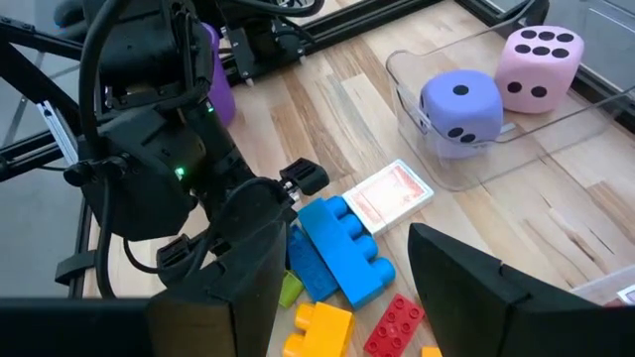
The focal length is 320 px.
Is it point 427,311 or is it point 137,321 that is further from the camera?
point 427,311

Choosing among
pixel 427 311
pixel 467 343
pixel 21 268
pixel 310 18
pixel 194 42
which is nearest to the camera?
pixel 467 343

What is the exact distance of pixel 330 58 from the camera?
0.59m

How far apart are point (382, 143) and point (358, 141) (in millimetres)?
35

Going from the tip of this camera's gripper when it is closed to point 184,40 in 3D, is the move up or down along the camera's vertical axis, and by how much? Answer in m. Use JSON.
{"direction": "up", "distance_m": 0.117}

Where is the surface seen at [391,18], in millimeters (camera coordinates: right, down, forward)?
(140, -308, 614)

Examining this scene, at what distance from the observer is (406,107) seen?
15.05 inches

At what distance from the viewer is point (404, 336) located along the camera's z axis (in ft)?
1.00

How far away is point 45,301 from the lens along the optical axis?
1.41 inches

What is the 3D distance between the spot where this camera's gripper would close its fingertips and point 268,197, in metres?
0.17

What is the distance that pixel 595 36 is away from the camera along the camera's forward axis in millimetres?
391

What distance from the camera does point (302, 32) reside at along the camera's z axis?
59.9 cm

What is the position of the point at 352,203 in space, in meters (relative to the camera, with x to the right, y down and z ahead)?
(0.042, 0.030, 0.394)

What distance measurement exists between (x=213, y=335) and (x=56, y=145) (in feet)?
2.41

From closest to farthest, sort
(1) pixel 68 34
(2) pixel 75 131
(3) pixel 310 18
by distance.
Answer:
(2) pixel 75 131, (3) pixel 310 18, (1) pixel 68 34

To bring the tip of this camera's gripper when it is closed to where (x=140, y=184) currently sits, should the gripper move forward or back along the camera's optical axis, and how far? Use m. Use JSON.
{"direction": "forward", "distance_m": 0.084}

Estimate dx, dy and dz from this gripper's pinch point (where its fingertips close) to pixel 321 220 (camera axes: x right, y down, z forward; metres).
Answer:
(-0.006, 0.030, 0.270)

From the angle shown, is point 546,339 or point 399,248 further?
point 399,248

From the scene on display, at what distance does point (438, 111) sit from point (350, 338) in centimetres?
26.4

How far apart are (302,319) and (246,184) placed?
0.512ft

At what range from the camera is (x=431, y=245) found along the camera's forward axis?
0.287ft

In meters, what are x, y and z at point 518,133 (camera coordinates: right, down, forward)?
(0.261, -0.060, 0.417)

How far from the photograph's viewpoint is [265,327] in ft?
0.27

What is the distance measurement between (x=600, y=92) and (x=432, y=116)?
232 millimetres

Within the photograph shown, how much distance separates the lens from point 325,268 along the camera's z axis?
35.5 centimetres

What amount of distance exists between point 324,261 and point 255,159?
8.44 inches
